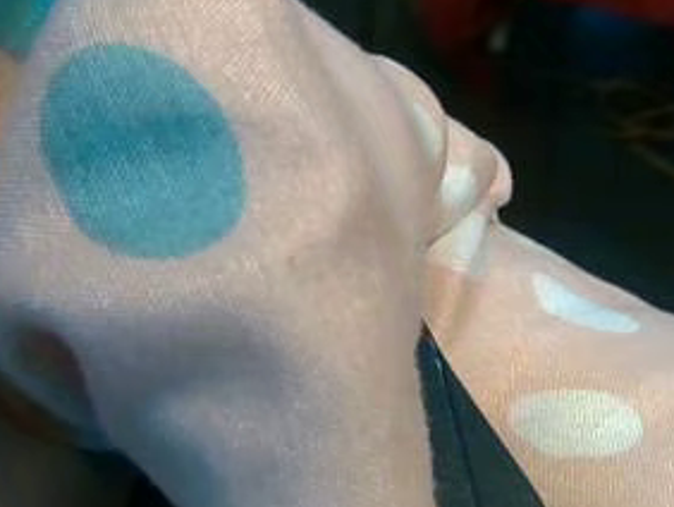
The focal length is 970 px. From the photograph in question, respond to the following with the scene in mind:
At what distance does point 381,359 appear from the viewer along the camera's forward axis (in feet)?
0.20

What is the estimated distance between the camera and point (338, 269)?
6.2 cm

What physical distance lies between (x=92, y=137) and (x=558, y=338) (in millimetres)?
80

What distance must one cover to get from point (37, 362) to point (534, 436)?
2.59 inches

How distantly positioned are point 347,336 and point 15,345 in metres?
0.02

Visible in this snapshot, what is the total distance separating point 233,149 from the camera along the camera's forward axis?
0.200 ft

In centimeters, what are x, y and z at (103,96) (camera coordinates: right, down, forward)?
(-1.5, -1.0, 6.1)

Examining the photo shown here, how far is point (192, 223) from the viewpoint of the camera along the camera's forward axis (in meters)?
0.06

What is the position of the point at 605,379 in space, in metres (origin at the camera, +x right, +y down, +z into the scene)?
(0.031, 0.015, 0.121)

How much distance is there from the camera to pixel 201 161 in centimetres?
6.1

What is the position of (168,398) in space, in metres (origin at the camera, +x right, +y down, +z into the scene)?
(-0.011, 0.009, 0.060)

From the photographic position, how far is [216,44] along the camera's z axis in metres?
0.06

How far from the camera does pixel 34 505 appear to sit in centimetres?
7.7

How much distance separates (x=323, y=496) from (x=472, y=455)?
0.02 m

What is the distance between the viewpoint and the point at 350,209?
0.207 ft

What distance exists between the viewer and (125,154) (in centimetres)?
6.1
